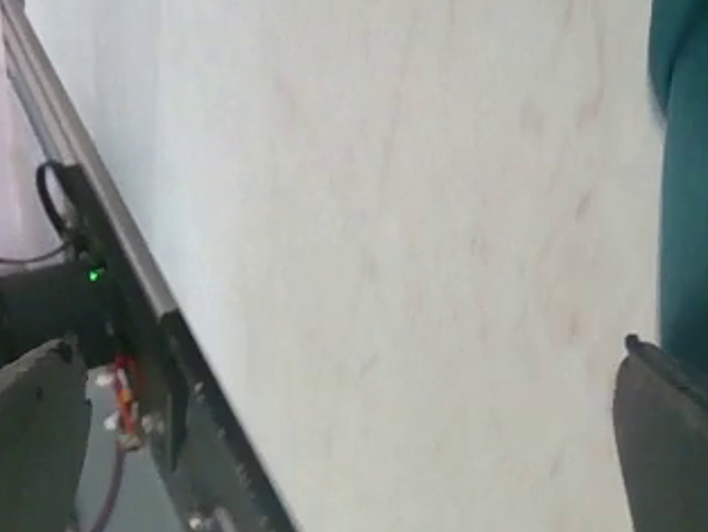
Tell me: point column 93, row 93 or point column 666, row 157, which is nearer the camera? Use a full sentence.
When point column 93, row 93 and point column 666, row 157 are compared by distance to the camera, the closer is point column 666, row 157.
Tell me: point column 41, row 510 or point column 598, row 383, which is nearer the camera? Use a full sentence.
When point column 41, row 510 and point column 598, row 383 are compared by distance to the camera, the closer is point column 41, row 510.
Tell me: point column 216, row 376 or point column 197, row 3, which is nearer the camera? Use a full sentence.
When point column 216, row 376 and point column 197, row 3 are compared by distance to the camera, the closer is point column 197, row 3.
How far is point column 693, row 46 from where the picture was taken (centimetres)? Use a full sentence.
The range from the camera to point column 693, row 46 is 14.1 cm.
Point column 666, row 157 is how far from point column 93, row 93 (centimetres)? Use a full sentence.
As the crow flies, point column 93, row 93 to point column 666, row 157 is 43.3 cm.
